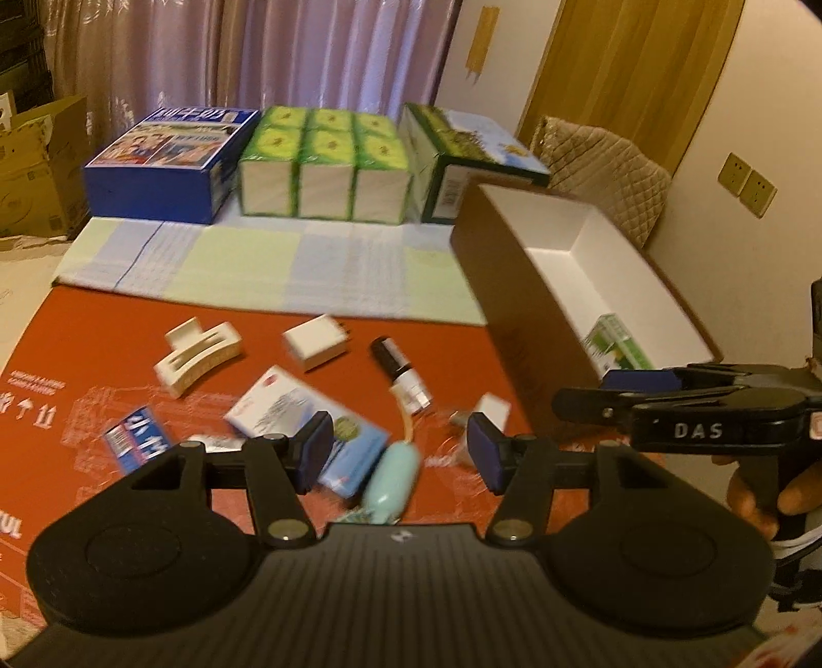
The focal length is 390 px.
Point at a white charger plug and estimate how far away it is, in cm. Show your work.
Location: (316, 341)
Endpoints: (292, 353), (342, 328)
Span in the image = sqrt((342 - 292)^2 + (353 - 328)^2) = 56 px
Actual span: about 5.7 cm
Depth = focal length * actual span / span in the image = 390 * 5.7 / 56 = 39.7 cm
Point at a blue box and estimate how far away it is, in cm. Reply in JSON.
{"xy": [158, 160], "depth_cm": 42.2}
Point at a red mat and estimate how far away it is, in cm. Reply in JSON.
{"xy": [76, 369], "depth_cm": 29.4}
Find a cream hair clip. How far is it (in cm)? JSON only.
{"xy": [197, 354], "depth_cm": 33.5}
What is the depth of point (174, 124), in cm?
50.7
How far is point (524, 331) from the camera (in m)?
0.386
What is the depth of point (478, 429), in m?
0.128
